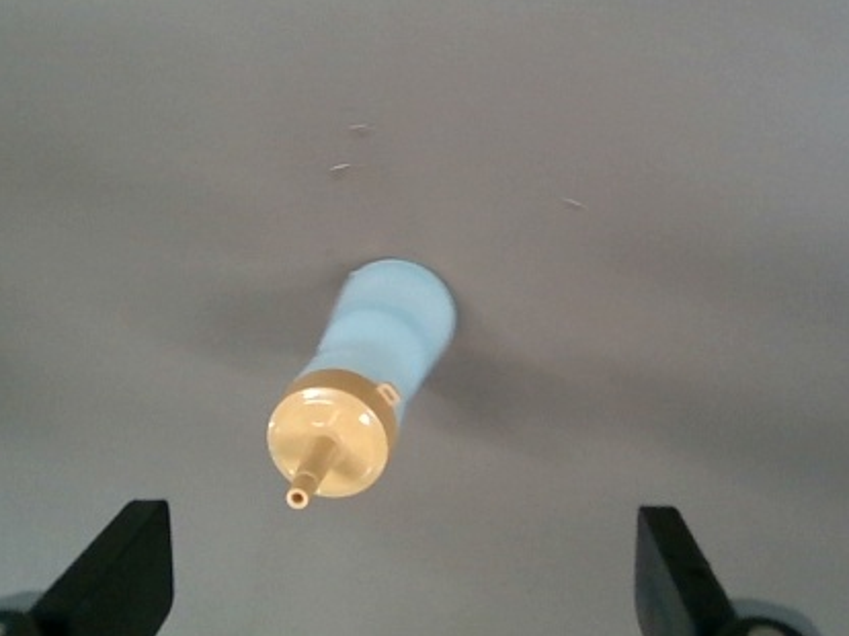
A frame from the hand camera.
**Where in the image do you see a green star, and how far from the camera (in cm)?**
green star not visible

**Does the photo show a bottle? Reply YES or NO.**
YES

